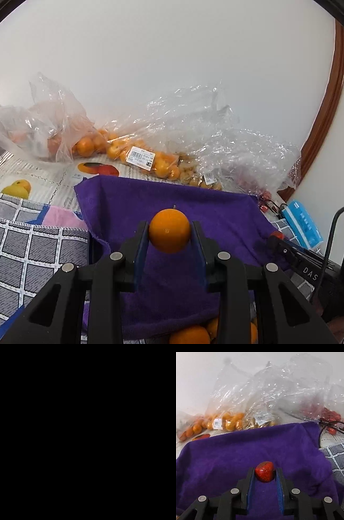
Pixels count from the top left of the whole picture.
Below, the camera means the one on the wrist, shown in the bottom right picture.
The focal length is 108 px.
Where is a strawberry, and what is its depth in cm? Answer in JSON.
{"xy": [264, 471], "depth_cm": 10.7}
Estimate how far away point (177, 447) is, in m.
0.33
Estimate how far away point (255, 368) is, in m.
0.31
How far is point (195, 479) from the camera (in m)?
0.20
